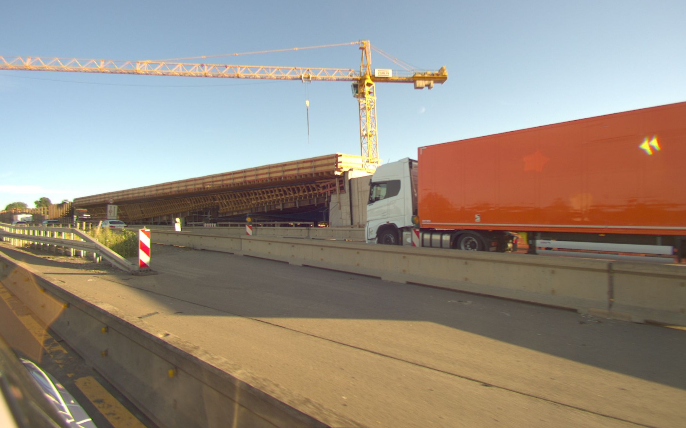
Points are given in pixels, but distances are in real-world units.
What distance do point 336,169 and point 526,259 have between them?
21.3 m

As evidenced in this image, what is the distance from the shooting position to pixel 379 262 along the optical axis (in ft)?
28.0

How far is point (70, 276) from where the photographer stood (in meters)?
9.63

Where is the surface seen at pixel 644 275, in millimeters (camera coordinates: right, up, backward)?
(4147, -820, -4819)

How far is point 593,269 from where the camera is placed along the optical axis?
5.26 metres

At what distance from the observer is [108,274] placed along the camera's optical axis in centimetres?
988

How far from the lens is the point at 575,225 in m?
9.91

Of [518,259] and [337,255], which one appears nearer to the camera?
[518,259]

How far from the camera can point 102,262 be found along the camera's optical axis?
12.1m

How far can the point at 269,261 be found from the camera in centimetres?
1228

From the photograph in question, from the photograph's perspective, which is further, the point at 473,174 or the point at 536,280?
the point at 473,174

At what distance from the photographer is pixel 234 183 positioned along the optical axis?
34.5m

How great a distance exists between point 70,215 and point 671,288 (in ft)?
276

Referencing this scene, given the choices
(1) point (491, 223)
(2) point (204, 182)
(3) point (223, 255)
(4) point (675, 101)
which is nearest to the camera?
(4) point (675, 101)

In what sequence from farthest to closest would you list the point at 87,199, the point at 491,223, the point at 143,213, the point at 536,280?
the point at 87,199
the point at 143,213
the point at 491,223
the point at 536,280

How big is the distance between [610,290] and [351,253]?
5486mm

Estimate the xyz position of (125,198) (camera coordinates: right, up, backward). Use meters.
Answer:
(-30.28, 1.93, -50.93)

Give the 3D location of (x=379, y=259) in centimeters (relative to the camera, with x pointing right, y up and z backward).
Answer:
(100, -109, -856)

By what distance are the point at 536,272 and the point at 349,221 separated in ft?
69.2

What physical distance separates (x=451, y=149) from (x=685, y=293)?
8.93 m

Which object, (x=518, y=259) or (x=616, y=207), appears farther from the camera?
(x=616, y=207)

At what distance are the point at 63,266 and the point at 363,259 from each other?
999 cm

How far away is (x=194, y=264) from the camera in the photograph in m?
11.9
